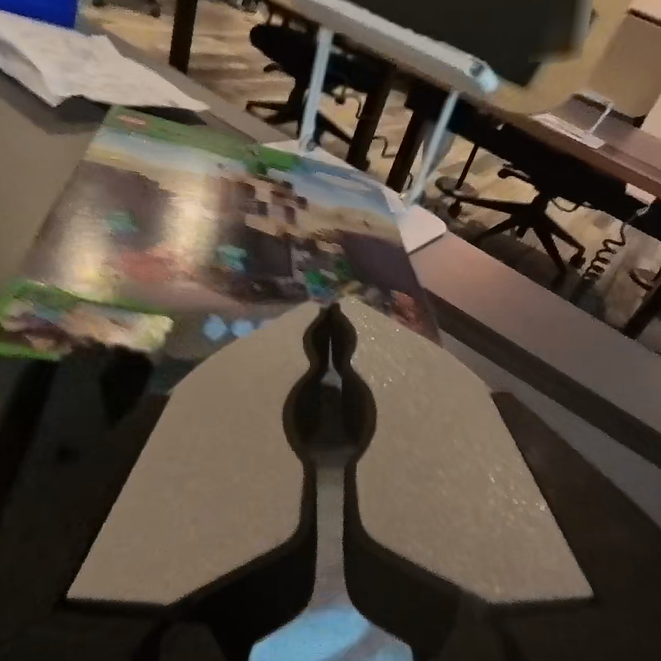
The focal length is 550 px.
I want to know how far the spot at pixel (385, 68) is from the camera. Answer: Close to 202.3 centimetres.
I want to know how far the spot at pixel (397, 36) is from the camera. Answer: Close to 47.4 centimetres.
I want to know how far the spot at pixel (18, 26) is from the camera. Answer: Close to 58.5 centimetres.
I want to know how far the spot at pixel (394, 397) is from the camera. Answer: Close to 9.6 centimetres.
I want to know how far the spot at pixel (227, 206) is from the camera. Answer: Close to 30.6 centimetres.
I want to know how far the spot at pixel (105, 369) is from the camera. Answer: Close to 19.6 centimetres.
